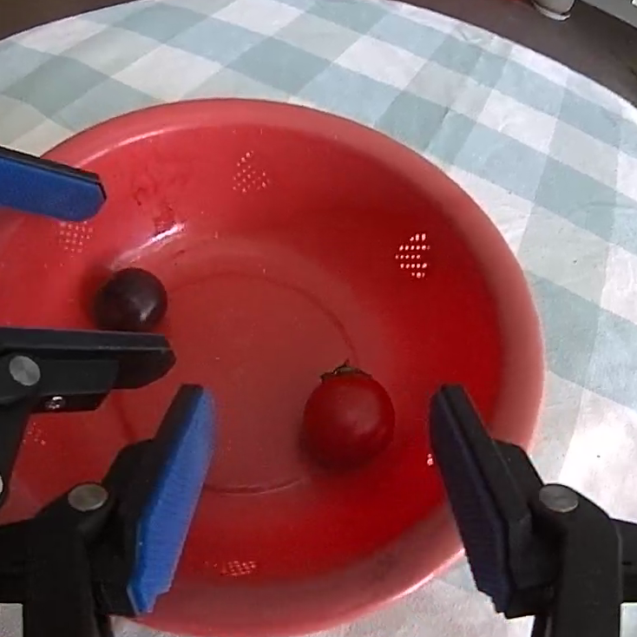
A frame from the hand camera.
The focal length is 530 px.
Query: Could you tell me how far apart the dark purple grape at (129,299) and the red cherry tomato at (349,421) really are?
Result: 9.1cm
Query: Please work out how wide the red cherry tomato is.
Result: 3.2cm
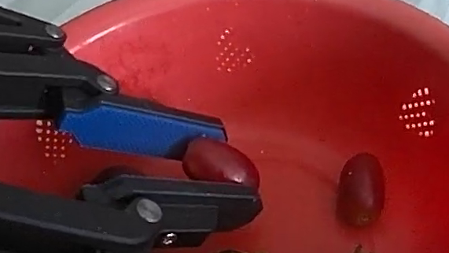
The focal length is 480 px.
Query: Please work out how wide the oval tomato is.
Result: 1.8cm
